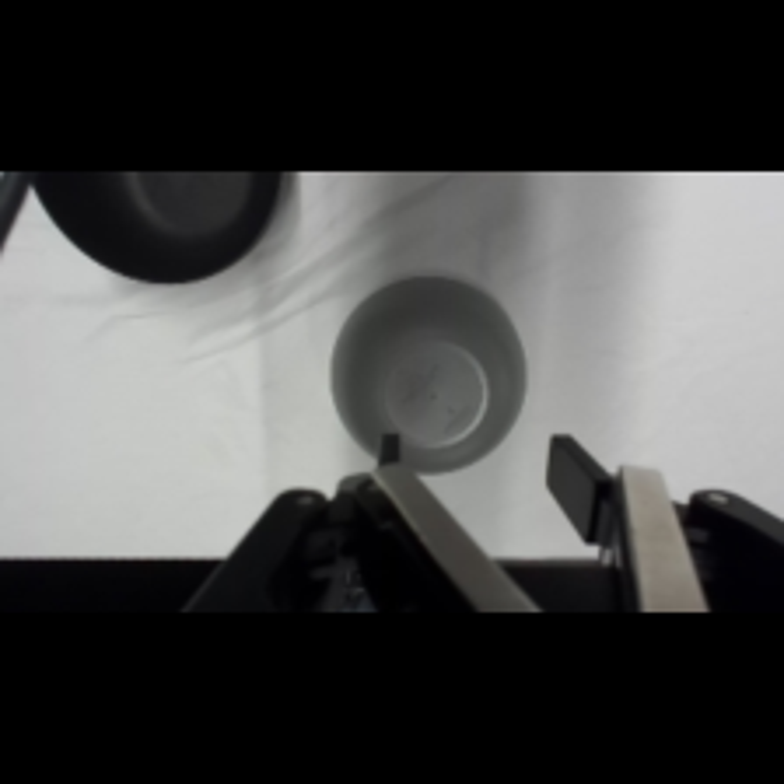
Could you tell me whether the grey bowl would fit into a gap 20 centimeters wide?
=> yes
